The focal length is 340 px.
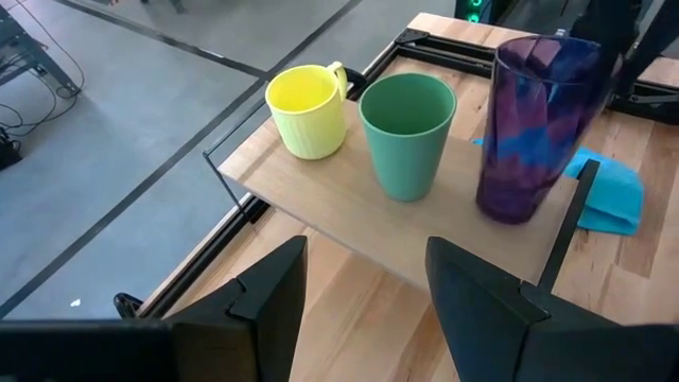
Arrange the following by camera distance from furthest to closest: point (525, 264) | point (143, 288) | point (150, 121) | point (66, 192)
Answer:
point (150, 121)
point (66, 192)
point (143, 288)
point (525, 264)

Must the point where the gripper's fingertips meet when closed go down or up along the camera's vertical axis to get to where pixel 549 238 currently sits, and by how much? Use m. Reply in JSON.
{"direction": "down", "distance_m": 0.025}

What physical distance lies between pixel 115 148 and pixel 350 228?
230.1cm

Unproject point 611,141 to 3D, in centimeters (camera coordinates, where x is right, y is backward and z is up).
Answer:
(45.3, -57.0, 8.8)

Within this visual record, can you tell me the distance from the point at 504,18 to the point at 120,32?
3146 mm

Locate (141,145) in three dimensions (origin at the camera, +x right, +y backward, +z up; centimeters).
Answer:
(-124.6, -212.5, 29.9)

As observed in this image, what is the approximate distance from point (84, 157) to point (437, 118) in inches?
97.97

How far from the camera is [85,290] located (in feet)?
5.199

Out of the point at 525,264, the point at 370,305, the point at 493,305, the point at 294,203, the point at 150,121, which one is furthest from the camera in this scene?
the point at 150,121

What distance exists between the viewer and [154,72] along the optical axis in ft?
8.499

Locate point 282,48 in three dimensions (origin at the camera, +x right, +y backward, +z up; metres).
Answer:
(-0.436, -2.527, 1.074)

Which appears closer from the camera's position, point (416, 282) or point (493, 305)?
point (493, 305)

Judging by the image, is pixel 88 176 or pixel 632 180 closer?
pixel 632 180

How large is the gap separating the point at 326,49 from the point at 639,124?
2.153 m

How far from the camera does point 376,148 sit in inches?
12.64

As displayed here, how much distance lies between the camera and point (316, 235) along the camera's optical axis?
553mm

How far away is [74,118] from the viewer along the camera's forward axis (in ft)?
7.838

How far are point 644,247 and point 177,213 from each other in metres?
1.804

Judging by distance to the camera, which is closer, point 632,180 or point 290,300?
point 290,300

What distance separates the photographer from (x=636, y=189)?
1.581 ft

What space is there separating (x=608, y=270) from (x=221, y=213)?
5.173 ft

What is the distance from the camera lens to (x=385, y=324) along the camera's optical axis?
46.1 cm

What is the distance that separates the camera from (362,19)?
8.506ft

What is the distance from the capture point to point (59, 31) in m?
3.182

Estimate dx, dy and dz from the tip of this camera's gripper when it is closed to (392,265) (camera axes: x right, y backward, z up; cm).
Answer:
(4.1, -24.4, -5.5)

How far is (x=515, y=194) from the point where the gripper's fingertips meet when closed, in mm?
250

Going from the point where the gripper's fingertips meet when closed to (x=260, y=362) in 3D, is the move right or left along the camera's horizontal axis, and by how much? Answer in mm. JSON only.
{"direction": "left", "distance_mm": 25}
